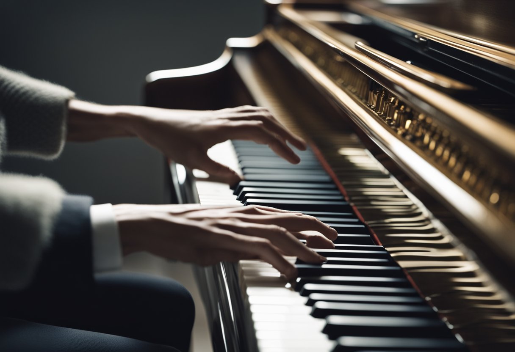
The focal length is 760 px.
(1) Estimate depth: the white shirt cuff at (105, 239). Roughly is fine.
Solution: Somewhere near 62 cm.
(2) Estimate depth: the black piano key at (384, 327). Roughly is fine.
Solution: Somewhere near 58 cm.
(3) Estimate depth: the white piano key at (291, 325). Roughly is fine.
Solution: Somewhere near 59 cm.
